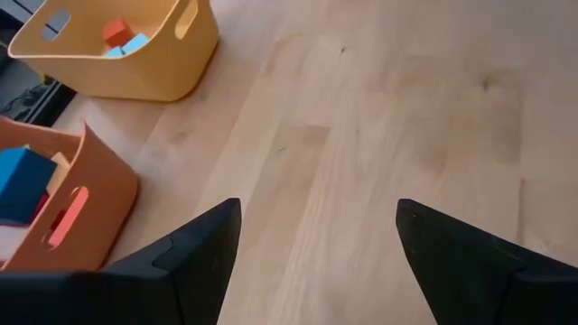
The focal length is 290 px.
> If you tore the picture into two strips with a vertical tear separating the orange-red cube block at (117, 32) from the matte light blue cube at (27, 168), which strip would the orange-red cube block at (117, 32) be on, the right or left strip?
right
> Drag the orange-red cube block at (117, 32) horizontally toward the nearest side edge of the frame. Which of its sides is at the front, left or right?
left
> Suppose the matte light blue cube at (27, 168) gets bumped rightward in the photo. Does that move it toward the centre?
yes
